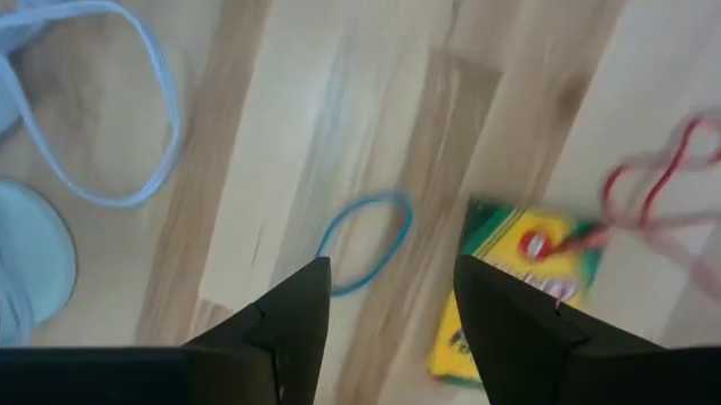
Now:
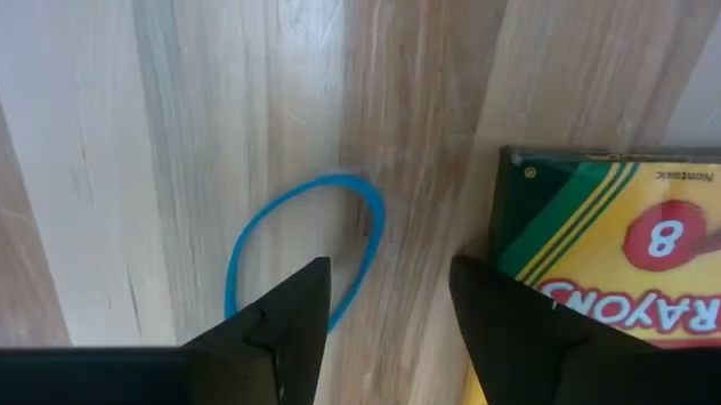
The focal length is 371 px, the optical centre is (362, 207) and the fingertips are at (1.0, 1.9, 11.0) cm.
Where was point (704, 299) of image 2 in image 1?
[553, 280]
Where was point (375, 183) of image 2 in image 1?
[409, 205]
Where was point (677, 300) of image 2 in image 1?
[542, 279]
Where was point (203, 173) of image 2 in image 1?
[326, 181]
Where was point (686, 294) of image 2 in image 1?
[545, 277]
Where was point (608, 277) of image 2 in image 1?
[511, 264]
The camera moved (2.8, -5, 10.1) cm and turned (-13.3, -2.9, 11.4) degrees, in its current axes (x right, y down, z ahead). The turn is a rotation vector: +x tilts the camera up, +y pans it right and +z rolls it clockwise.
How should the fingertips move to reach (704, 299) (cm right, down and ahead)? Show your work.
In image 1: (553, 280)
Lens distortion: small
With the camera's turn undone = (553, 280) rotated by (13.3, 2.9, -11.4) degrees = (578, 153)
Disparity in y = 153 − 299 = -146 px
Pixels from centre = 153 − 207 = -54 px
Depth = (focal length × move down − pixels from centre × move ahead) / disparity = (371 × (-5) − (-54) × 10.1) / (-146) = (-1855 − (-545.4)) / (-146) = -1309.6 / (-146) = 9.0 cm
Right of the camera = (x − centre x) × depth / focal length = (704 − 362) × 9.0 / 371 = 8.3 cm
Down from the camera = (y − centre y) × depth / focal length = (299 − 207) × 9.0 / 371 = 2.2 cm
From the fingertips = (right, down, depth) − fingertips = (8.3, 2.2, 9.0) − (1.0, 1.9, 11.0) = (7.3, 0.3, -2.0) cm
Between the fingers? no
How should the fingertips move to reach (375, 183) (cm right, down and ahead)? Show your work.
In image 1: (409, 205)
Lens distortion: small
With the camera's turn undone = (409, 205) rotated by (13.3, 2.9, -11.4) degrees = (420, 106)
Disparity in y = 106 − 183 = -77 px
Pixels from centre = 106 − 207 = -101 px
Depth = (focal length × move down − pixels from centre × move ahead) / disparity = (371 × (-5) − (-101) × 10.1) / (-77) = (-1855 − (-1020.1)) / (-77) = -834.9 / (-77) = 10.8 cm
Right of the camera = (x − centre x) × depth / focal length = (375 − 362) × 10.8 / 371 = 0.4 cm
Down from the camera = (y − centre y) × depth / focal length = (183 − 207) × 10.8 / 371 = -0.7 cm
From the fingertips = (right, down, depth) − fingertips = (0.4, -0.7, 10.8) − (1.0, 1.9, 11.0) = (-0.6, -2.6, -0.2) cm
Between the fingers? no
